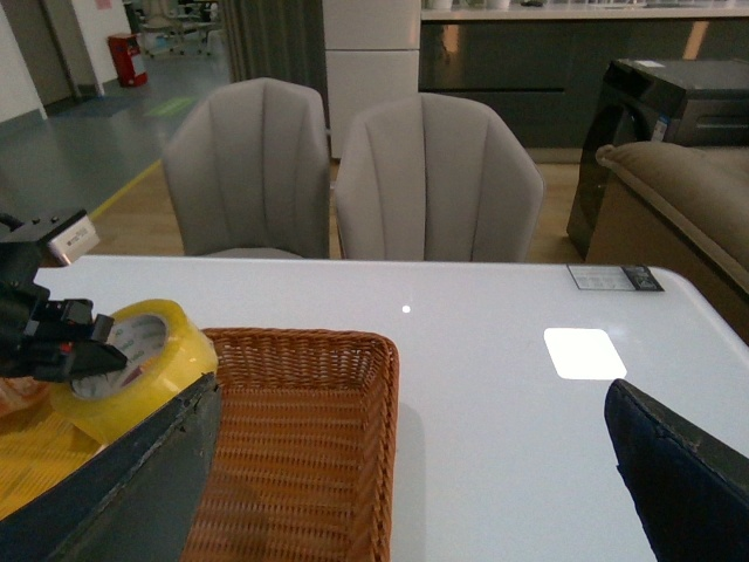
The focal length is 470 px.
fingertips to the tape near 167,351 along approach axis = 20.8 cm
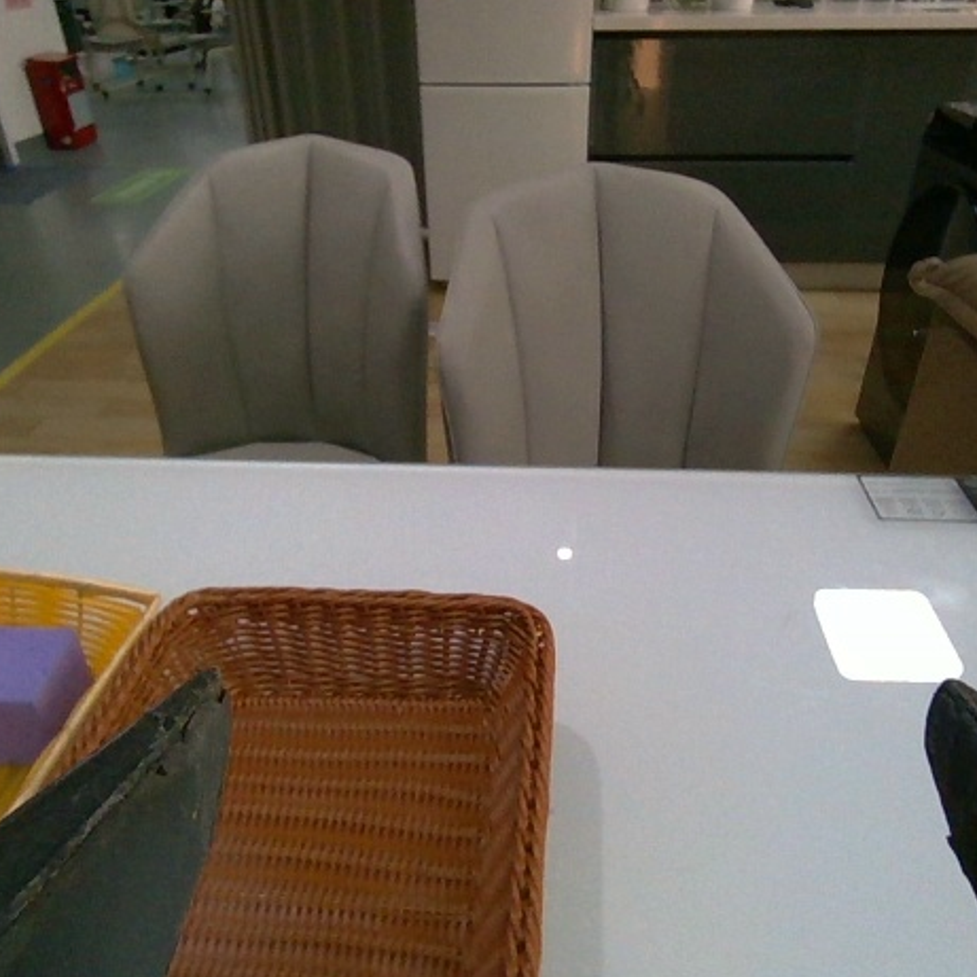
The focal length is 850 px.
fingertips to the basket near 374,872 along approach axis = 21.3 cm
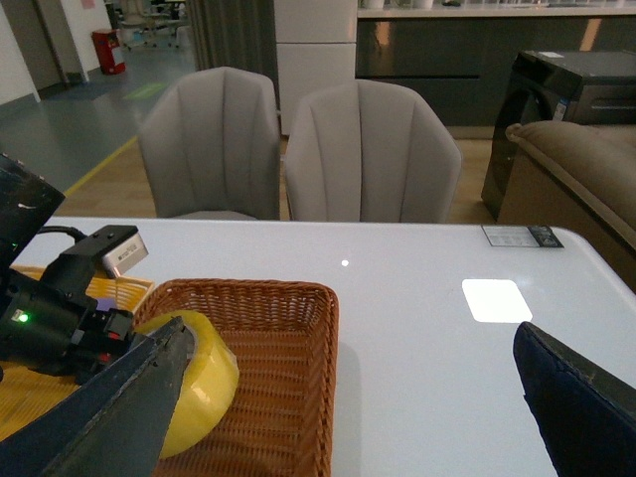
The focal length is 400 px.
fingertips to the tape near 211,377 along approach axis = 15.6 cm
